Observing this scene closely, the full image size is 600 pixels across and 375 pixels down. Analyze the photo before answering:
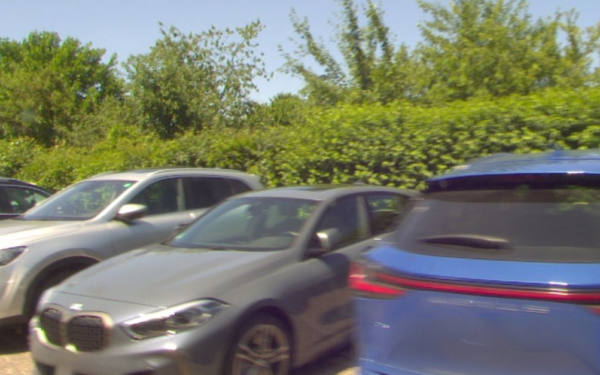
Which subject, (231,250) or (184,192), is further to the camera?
(184,192)

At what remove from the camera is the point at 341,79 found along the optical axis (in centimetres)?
1253

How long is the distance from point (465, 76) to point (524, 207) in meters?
10.3

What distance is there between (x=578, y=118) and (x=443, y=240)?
19.6 ft

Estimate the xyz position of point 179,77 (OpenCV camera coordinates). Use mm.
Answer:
(-4678, -4176, 24433)

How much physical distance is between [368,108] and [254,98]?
19.3 meters

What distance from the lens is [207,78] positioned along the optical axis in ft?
100

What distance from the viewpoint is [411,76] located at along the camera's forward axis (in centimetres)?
1295

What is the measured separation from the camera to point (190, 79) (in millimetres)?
24254

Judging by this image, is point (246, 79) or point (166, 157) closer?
point (166, 157)

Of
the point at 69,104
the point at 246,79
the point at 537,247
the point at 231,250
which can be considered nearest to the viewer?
the point at 537,247

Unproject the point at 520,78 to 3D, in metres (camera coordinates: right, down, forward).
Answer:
(4.34, -2.09, 11.14)

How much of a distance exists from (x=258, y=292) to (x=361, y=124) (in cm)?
594

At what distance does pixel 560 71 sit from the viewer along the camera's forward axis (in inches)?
475

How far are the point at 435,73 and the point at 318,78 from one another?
2570 mm

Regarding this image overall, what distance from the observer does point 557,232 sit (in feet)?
7.67

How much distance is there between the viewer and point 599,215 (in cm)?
210

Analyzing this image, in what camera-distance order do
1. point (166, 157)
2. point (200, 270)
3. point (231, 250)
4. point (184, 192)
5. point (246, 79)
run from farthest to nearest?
point (246, 79)
point (166, 157)
point (184, 192)
point (231, 250)
point (200, 270)

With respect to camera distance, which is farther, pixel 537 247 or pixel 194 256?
pixel 194 256

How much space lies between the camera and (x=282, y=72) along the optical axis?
37.6 ft

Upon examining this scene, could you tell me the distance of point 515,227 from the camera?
2269 mm

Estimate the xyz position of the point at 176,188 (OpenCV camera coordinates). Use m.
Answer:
(-1.51, 0.01, 7.68)

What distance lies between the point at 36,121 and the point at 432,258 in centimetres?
2468
